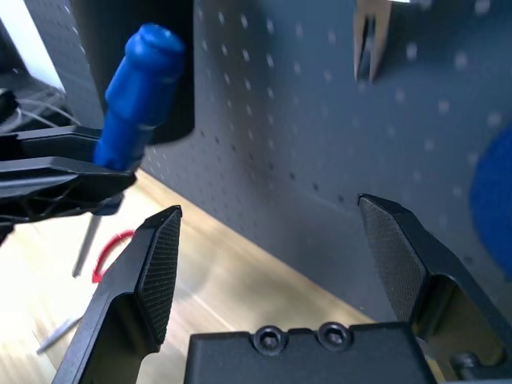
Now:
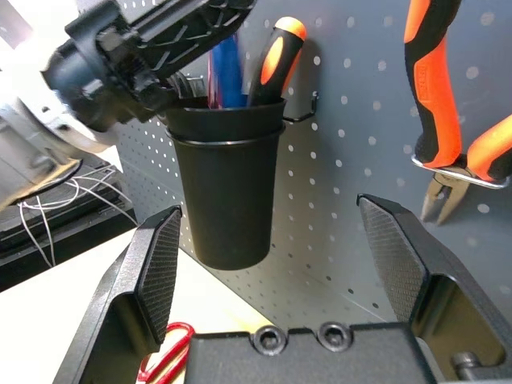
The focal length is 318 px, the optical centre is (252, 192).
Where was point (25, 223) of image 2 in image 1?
out of view
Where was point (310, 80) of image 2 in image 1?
out of view
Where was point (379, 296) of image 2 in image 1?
[329, 175]
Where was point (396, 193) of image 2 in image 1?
[341, 48]
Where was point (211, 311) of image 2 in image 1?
hidden
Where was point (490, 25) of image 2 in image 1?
out of view
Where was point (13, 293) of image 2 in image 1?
out of view
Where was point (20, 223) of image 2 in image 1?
out of view
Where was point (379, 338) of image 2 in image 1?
on the gripper
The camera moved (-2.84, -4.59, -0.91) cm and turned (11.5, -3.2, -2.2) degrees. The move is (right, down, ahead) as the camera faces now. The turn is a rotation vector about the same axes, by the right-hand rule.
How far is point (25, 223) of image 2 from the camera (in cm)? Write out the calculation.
Same point in image 1: out of view, so can't triangulate
Depth ~ 67.6 cm
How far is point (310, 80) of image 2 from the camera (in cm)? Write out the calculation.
Same point in image 1: out of view, so can't triangulate
Depth ~ 22.1 cm
